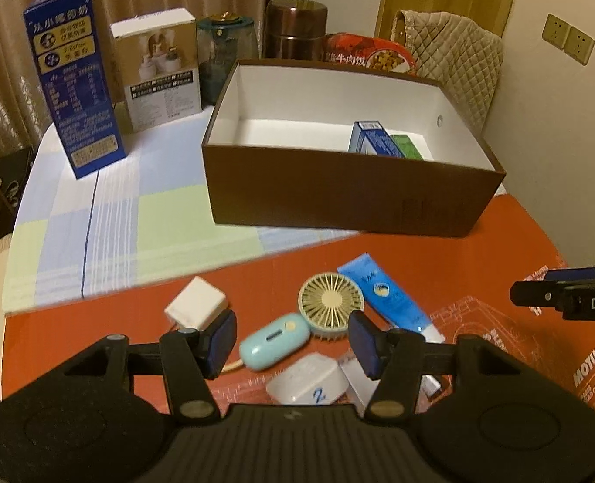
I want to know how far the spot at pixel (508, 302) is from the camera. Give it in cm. Roughly 34.8 centimeters.
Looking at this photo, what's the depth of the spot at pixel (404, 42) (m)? Roughly 0.620 meters.
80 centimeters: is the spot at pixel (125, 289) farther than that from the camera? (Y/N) N.
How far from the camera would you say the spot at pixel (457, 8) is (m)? Roughly 0.623 meters.
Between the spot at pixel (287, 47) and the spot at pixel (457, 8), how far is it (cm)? Roughly 54.6 centimeters.
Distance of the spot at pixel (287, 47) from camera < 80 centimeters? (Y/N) Y.
